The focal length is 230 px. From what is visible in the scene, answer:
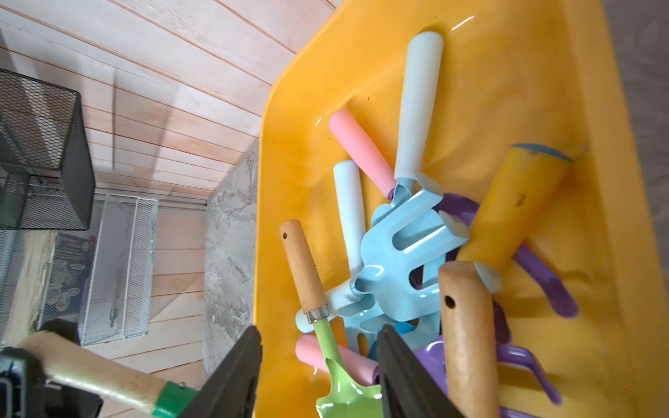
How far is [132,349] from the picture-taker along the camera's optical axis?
2.052 feet

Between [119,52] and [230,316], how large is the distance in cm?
47.4

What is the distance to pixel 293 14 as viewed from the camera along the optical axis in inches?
11.75

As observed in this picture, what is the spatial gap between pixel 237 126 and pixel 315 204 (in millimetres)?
322

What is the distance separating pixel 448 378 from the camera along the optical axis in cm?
12.3

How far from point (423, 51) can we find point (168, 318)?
33.09 inches

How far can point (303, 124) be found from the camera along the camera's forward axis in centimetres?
28.3

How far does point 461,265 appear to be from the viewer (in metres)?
0.119

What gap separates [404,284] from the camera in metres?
0.160

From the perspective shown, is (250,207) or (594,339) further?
(250,207)

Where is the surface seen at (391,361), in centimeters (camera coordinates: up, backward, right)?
(-4.9, -7.9, 2.4)

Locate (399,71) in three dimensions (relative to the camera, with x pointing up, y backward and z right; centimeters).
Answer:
(10.9, -20.2, 6.8)

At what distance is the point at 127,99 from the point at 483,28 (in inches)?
20.76

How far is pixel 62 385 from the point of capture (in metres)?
0.157

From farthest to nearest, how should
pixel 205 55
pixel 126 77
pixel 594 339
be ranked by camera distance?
1. pixel 126 77
2. pixel 205 55
3. pixel 594 339

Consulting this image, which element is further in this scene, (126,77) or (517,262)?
(126,77)

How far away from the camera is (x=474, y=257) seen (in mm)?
127
